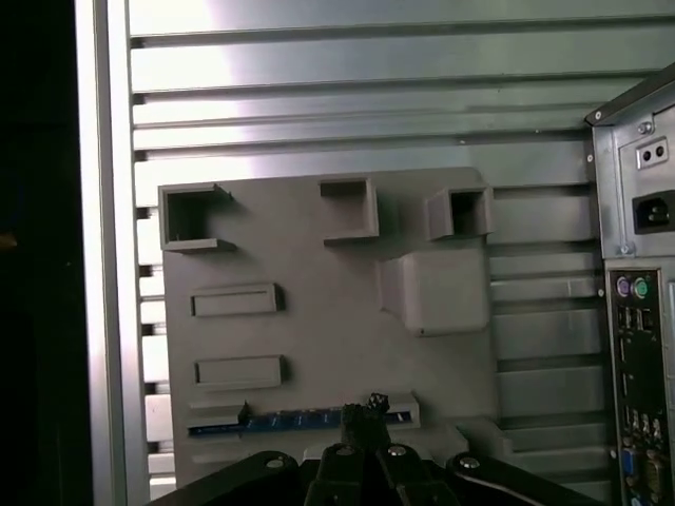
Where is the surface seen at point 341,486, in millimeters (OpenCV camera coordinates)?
(1, 50, 92)

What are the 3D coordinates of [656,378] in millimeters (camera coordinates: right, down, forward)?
(185, 70, 239)

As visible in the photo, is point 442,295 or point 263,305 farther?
point 263,305

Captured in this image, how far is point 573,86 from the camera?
29.4 centimetres

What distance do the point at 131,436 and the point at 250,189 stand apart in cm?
18.5

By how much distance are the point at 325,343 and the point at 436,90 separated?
0.191 metres

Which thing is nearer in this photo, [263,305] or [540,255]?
[263,305]

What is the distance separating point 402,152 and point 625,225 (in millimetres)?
155

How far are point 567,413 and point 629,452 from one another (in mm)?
39

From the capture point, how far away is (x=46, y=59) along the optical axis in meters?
1.071

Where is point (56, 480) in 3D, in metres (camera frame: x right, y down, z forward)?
(-0.697, 0.552, 1.030)

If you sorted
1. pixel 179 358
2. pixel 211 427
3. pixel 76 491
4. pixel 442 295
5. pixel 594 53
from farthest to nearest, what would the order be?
pixel 76 491 > pixel 594 53 > pixel 179 358 > pixel 211 427 > pixel 442 295

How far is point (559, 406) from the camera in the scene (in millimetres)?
287

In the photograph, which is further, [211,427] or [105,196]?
[105,196]

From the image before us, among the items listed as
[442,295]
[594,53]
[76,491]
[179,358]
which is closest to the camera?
[442,295]

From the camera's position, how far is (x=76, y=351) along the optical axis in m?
1.043

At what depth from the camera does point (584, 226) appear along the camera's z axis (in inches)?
11.44

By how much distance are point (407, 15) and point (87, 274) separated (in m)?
0.286

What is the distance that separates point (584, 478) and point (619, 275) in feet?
0.469

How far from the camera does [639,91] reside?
24.2 centimetres

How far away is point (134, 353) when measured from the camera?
0.280 m

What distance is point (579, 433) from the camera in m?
0.287

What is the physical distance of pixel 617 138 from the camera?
0.279m
